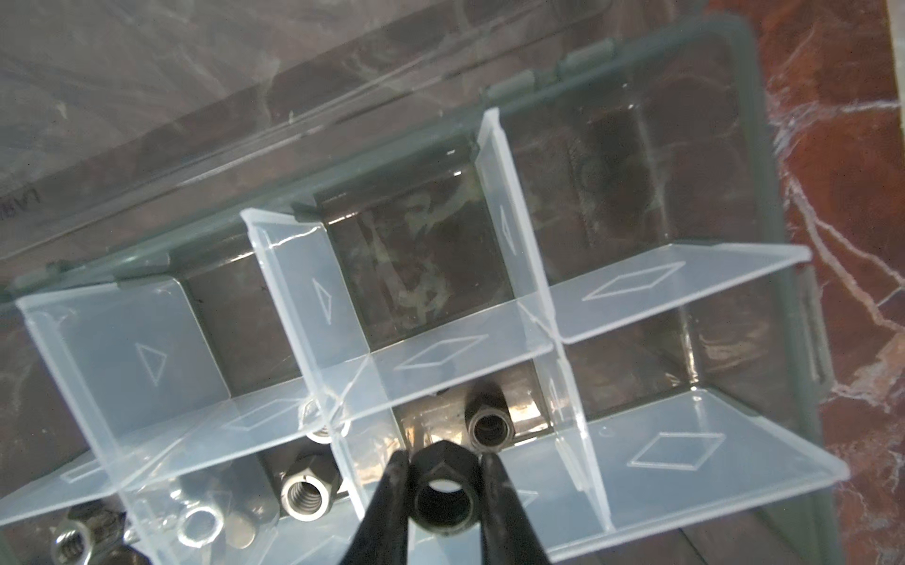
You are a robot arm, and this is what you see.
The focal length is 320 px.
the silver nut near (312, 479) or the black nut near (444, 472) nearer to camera black nut
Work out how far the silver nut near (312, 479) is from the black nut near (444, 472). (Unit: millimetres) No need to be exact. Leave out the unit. 98
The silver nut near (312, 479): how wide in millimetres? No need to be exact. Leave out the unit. 25
